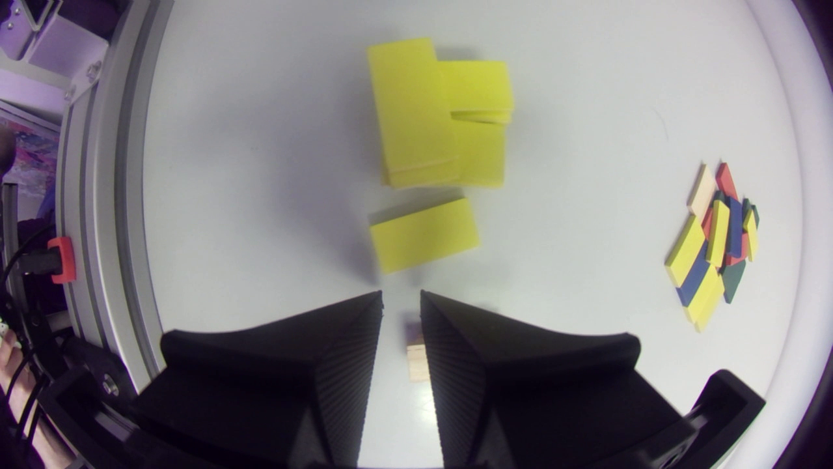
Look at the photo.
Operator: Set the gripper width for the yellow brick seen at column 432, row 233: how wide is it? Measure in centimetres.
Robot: 2.0
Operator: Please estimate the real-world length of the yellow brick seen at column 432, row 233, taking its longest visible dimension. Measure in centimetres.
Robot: 4.1
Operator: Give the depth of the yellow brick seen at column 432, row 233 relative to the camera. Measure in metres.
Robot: 0.119
